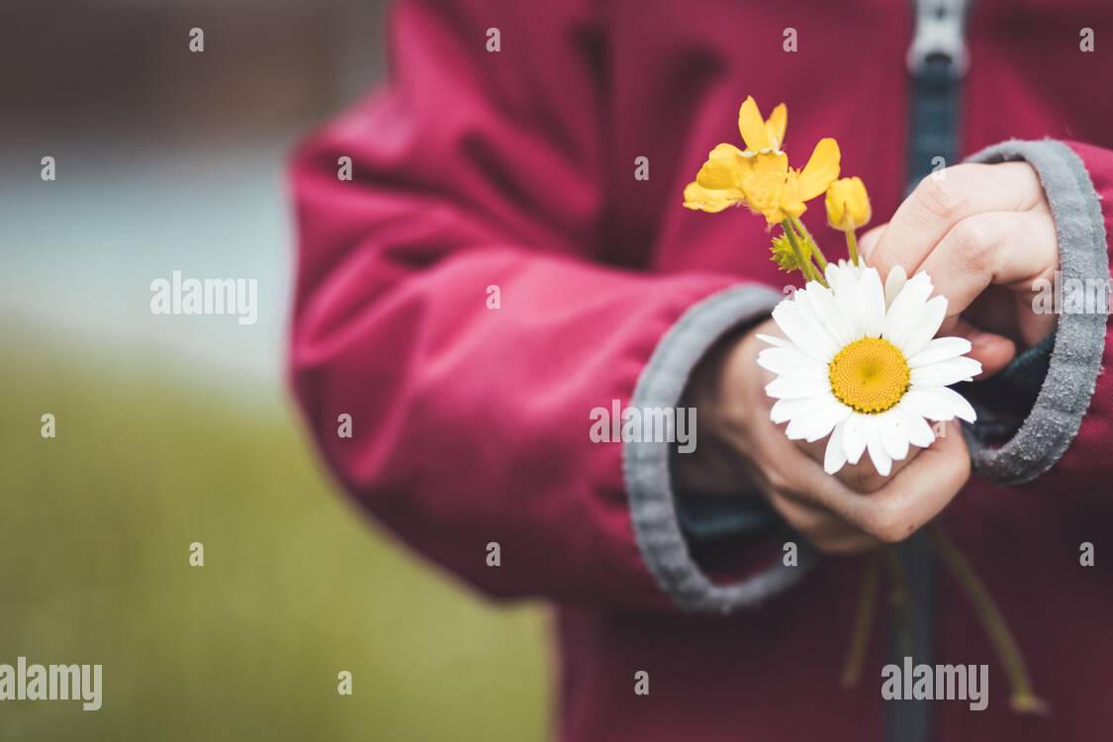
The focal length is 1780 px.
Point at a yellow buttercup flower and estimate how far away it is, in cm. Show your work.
Location: (763, 180)
Edges: (683, 191), (839, 172)
Apparent size = √((839 - 683)² + (191 - 172)²) = 157 px
Real size ≈ 3.7 cm
Distance = focal length × real size / apparent size = 1780 × 3.7 / 157 = 41.9 cm
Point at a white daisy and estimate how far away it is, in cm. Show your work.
Location: (866, 366)
Edges: (760, 334), (976, 415)
Apparent size = √((976 - 760)² + (415 - 334)²) = 231 px
Real size ≈ 5.5 cm
Distance = focal length × real size / apparent size = 1780 × 5.5 / 231 = 42.4 cm
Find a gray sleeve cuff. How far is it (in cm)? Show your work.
Location: (1072, 318)
Edges: (1040, 475), (1072, 150)
Apparent size = √((1072 - 1040)² + (475 - 150)²) = 327 px
Real size ≈ 8.1 cm
Distance = focal length × real size / apparent size = 1780 × 8.1 / 327 = 44.1 cm
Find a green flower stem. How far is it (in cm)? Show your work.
Location: (991, 625)
Edges: (939, 526), (1038, 714)
Apparent size = √((1038 - 939)² + (714 - 526)²) = 212 px
Real size ≈ 6.4 cm
Distance = focal length × real size / apparent size = 1780 × 6.4 / 212 = 53.7 cm
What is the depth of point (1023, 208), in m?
0.45
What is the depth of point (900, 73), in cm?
53.5
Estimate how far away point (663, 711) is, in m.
0.60
